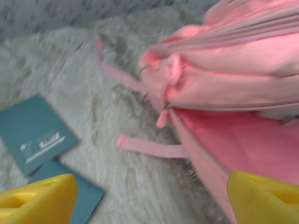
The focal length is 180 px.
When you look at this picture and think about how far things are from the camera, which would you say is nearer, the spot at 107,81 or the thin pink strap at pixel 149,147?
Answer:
the thin pink strap at pixel 149,147
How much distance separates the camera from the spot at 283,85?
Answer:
~12.9 centimeters
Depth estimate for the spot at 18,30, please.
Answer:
~54.8 centimeters
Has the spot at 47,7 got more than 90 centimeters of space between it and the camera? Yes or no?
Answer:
no
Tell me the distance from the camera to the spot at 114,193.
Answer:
~28.0 centimeters
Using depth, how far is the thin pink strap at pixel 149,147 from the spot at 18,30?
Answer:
~54.8 centimeters
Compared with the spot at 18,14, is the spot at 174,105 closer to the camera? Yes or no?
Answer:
yes
